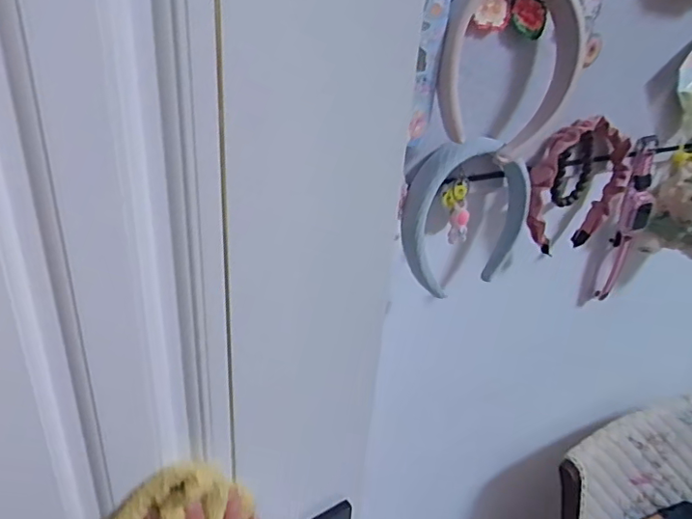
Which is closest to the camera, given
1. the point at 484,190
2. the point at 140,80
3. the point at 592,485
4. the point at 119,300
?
the point at 140,80

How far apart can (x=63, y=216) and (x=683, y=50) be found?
24.82 inches

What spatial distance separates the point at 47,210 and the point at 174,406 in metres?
0.15

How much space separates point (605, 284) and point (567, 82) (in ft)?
1.11

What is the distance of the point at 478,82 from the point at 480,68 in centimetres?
1.3

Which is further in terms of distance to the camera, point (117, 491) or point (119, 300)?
point (117, 491)

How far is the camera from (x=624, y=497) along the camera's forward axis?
91.5cm

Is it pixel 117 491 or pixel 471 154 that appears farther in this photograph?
pixel 471 154

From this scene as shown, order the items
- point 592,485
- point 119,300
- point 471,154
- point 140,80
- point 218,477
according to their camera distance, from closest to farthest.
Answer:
1. point 140,80
2. point 119,300
3. point 218,477
4. point 471,154
5. point 592,485

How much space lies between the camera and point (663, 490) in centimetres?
97.9

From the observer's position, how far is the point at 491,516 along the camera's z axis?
1.06 metres

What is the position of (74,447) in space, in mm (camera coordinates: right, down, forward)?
(-154, 107, 313)

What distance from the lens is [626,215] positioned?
0.67 m

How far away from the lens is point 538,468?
2.989 ft

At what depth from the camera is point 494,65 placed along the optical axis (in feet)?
1.65

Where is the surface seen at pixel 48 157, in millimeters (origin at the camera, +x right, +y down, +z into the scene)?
(-130, -44, 240)

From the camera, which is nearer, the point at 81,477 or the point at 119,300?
the point at 119,300

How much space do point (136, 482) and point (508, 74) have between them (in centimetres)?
45.2

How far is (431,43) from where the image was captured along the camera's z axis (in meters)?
0.43

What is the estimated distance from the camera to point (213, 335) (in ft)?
1.10

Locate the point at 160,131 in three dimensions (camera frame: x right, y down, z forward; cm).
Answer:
(-9.0, -6.2, 26.6)

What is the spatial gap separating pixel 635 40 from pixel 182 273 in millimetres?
532

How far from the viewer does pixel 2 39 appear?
0.21 metres
